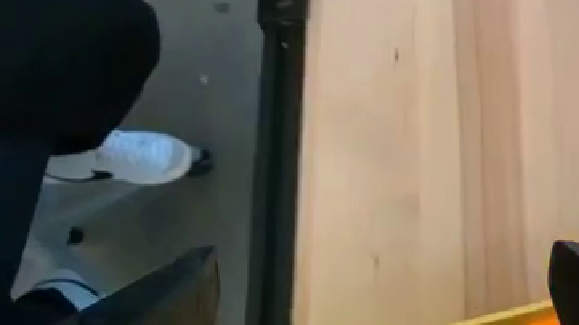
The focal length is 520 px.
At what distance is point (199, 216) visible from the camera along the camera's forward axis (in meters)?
1.12

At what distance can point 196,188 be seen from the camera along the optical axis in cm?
113.7

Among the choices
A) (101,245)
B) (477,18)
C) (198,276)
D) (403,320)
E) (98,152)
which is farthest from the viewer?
(101,245)

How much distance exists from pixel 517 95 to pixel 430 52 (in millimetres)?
43

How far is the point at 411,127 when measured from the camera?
0.745 ft

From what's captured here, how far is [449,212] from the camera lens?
0.21 meters

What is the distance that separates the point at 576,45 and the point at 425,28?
0.07m

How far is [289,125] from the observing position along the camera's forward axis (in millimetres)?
241

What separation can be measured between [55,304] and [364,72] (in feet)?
2.31

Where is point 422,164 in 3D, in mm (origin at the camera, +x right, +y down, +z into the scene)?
(58, 1, 222)

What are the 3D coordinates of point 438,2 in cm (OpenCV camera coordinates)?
(7.0, -7.4, 23.8)

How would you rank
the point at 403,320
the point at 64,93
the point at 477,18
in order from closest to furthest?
the point at 403,320
the point at 477,18
the point at 64,93

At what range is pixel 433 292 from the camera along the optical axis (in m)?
0.21

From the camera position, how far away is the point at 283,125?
0.794ft

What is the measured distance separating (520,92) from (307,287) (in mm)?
126

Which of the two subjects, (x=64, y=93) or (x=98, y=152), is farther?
(x=98, y=152)

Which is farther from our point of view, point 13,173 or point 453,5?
point 13,173

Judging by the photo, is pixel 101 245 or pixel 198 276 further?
pixel 101 245

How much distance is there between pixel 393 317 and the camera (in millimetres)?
209

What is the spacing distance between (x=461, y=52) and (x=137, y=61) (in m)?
0.54

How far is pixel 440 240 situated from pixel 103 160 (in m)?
0.90

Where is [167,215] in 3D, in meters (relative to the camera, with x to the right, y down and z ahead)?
(-0.254, 0.113, 1.138)

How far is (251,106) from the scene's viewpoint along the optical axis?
3.780 ft
